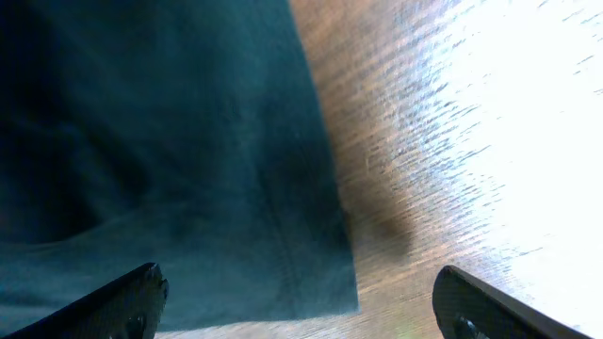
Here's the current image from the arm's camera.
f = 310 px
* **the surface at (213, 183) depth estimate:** 9.4 cm
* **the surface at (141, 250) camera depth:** 10.9 cm
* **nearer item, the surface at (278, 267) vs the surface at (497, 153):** The surface at (497, 153)
